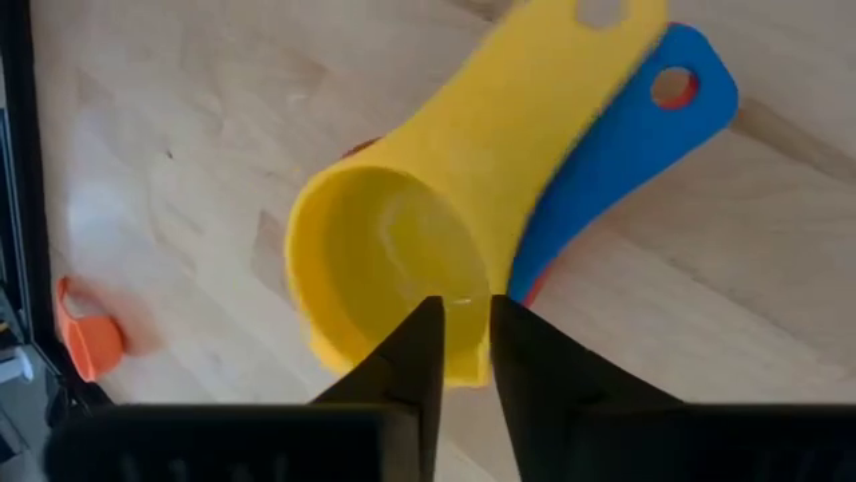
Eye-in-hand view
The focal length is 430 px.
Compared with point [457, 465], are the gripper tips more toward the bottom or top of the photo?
Top
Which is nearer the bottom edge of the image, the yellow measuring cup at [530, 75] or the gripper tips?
The gripper tips
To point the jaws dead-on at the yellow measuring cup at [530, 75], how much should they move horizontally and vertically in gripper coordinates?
Right: 13 mm / up: 58 mm
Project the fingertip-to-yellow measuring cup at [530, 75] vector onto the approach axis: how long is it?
13 mm
